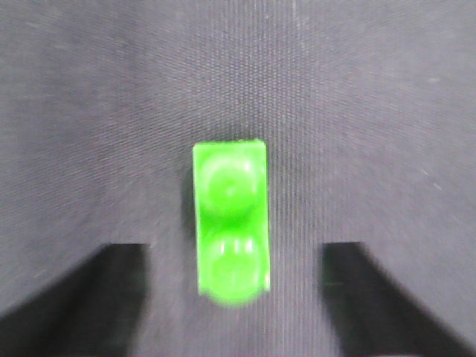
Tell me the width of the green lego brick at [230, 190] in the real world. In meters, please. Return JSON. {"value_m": 0.029}
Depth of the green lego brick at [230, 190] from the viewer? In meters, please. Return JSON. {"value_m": 0.141}
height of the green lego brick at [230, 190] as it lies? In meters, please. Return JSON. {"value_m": 0.041}
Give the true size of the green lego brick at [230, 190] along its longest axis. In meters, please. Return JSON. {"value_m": 0.064}
